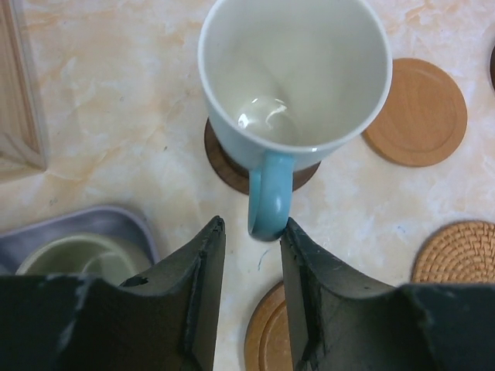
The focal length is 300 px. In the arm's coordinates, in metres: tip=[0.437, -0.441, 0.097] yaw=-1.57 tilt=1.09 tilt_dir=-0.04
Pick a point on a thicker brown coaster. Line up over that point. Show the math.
Thicker brown coaster: pixel (267, 344)
Where the gripper would land: (253, 224)
Offset right in the picture ≈ 0.015 m
Offset up in the picture ≈ -0.073 m
Picture right, in the arm's axes = (cos(yaw), sin(yaw)) = (cos(-1.57), sin(-1.57)) = (0.001, -1.000)
Picture up, in the arm's axes = (-sin(yaw), cos(yaw)) = (1.000, 0.001)
Move = offset right × picture right + offset up × picture up = 0.015 × (0.001, -1.000) + (-0.073) × (1.000, 0.001) = (-0.073, -0.015) m
Goal = tip + move = (0.437, -0.441) + (-0.073, -0.015) = (0.364, -0.456) m
Distance to move = √((-0.073)² + (-0.015)²) = 0.075 m
Lined up already (within 0.02 m)? 0.075 ≥ 0.02, so no
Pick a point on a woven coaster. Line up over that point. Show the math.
Woven coaster: pixel (458, 255)
Where the gripper would land: (253, 224)
Offset right in the picture ≈ 0.159 m
Offset up in the picture ≈ -0.015 m
Picture right, in the arm's axes = (cos(yaw), sin(yaw)) = (cos(-1.57), sin(-1.57)) = (0.001, -1.000)
Picture up, in the arm's axes = (-sin(yaw), cos(yaw)) = (1.000, 0.001)
Move = offset right × picture right + offset up × picture up = 0.159 × (0.001, -1.000) + (-0.015) × (1.000, 0.001) = (-0.015, -0.159) m
Goal = tip + move = (0.437, -0.441) + (-0.015, -0.159) = (0.422, -0.600) m
Distance to move = √((-0.015)² + (-0.159)²) = 0.160 m
Lined up already (within 0.02 m)? 0.160 ≥ 0.02, so no
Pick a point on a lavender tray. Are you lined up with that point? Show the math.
Lavender tray: pixel (105, 219)
Where the gripper would land: (253, 224)
Offset right in the picture ≈ -0.098 m
Offset up in the picture ≈ 0.009 m
Picture right, in the arm's axes = (cos(yaw), sin(yaw)) = (cos(-1.57), sin(-1.57)) = (0.001, -1.000)
Picture up, in the arm's axes = (-sin(yaw), cos(yaw)) = (1.000, 0.001)
Move = offset right × picture right + offset up × picture up = -0.098 × (0.001, -1.000) + 0.009 × (1.000, 0.001) = (0.009, 0.098) m
Goal = tip + move = (0.437, -0.441) + (0.009, 0.098) = (0.446, -0.343) m
Distance to move = √(0.009² + 0.098²) = 0.098 m
Lined up (within 0.02 m)? 0.098 ≥ 0.02, so no
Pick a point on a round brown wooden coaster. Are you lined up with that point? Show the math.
Round brown wooden coaster: pixel (418, 129)
Where the gripper would land: (253, 224)
Offset right in the picture ≈ 0.135 m
Offset up in the picture ≈ 0.081 m
Picture right, in the arm's axes = (cos(yaw), sin(yaw)) = (cos(-1.57), sin(-1.57)) = (0.001, -1.000)
Picture up, in the arm's axes = (-sin(yaw), cos(yaw)) = (1.000, 0.001)
Move = offset right × picture right + offset up × picture up = 0.135 × (0.001, -1.000) + 0.081 × (1.000, 0.001) = (0.081, -0.135) m
Goal = tip + move = (0.437, -0.441) + (0.081, -0.135) = (0.518, -0.576) m
Distance to move = √(0.081² + (-0.135)²) = 0.157 m
Lined up (within 0.02 m)? 0.157 ≥ 0.02, so no
